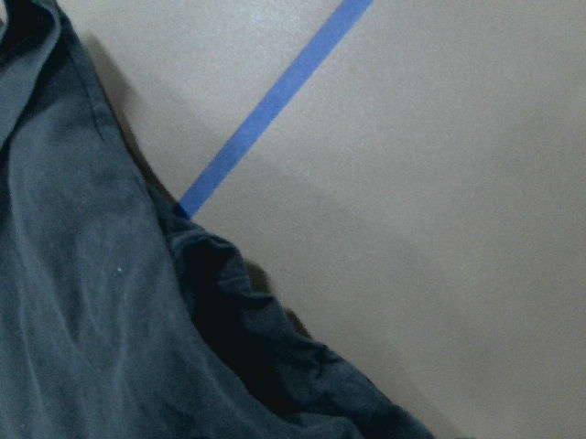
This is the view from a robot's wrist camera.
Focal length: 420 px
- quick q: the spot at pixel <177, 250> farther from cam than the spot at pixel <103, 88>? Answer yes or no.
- No.
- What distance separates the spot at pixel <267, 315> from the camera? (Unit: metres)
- 0.163 meters.
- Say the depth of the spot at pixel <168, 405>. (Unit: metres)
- 0.145 meters.
